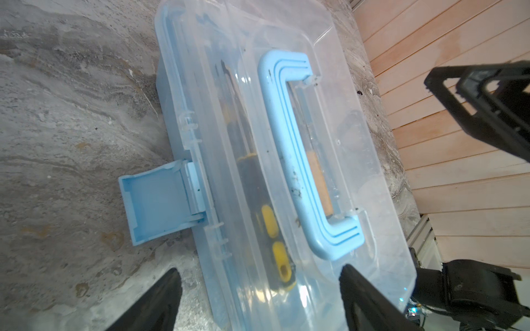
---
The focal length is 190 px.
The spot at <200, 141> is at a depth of 12.3 cm.
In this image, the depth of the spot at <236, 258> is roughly 11.7 cm.
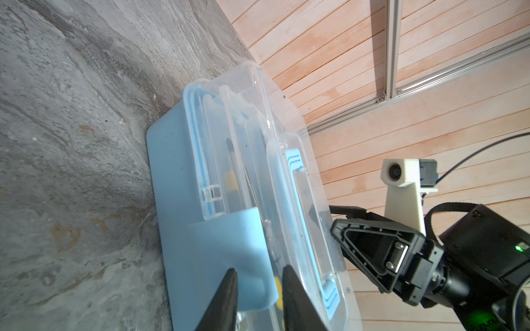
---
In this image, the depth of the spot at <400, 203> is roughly 22.8 cm.
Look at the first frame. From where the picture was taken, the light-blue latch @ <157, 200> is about 14.2 cm away.
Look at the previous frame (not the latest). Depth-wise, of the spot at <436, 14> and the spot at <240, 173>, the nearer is the spot at <240, 173>.
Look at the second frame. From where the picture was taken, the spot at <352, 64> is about 65.9 cm away.
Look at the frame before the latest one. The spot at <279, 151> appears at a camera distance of 10.3 cm.
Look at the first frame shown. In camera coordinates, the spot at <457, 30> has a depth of 50.8 cm.
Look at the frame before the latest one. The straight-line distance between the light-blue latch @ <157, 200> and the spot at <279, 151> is 10.2 cm.
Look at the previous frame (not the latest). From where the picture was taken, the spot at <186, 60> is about 12.2 cm away.
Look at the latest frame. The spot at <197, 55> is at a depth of 30.3 cm.
